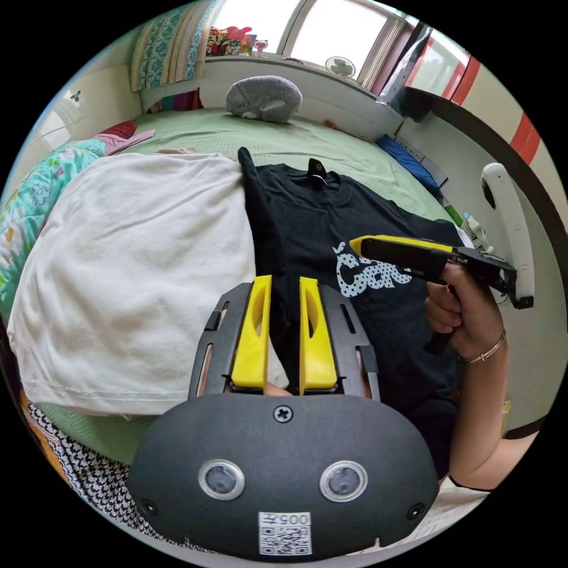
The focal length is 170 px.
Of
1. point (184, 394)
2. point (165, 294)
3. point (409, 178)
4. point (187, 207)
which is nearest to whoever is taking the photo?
point (184, 394)

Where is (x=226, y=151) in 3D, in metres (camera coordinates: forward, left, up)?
(0.436, 0.211, 0.475)

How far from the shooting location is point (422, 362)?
0.925ft

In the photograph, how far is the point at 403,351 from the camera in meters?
0.286

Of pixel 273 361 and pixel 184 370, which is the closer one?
pixel 184 370

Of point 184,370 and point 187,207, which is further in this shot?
point 187,207

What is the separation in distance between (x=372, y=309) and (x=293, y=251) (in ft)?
0.648

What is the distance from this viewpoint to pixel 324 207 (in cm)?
38.8

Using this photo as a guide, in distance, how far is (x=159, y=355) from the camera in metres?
0.110

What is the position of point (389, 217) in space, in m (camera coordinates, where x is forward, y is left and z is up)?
(0.463, -0.338, 0.236)

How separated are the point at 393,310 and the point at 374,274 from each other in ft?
0.307

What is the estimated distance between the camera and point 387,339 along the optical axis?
29.1 centimetres

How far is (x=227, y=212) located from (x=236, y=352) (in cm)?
20.3

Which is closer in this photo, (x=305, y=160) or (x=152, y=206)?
(x=152, y=206)

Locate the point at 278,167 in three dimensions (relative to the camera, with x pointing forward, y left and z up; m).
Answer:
(0.398, 0.024, 0.341)

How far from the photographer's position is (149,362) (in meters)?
0.104

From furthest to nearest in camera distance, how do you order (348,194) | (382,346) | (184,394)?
1. (348,194)
2. (382,346)
3. (184,394)

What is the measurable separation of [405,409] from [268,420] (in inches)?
15.32

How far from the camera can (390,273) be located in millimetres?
367

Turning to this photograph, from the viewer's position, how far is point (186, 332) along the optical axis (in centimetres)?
12.9

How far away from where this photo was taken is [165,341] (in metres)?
0.117

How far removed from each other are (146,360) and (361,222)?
0.518m

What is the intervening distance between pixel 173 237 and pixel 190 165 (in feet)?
0.522
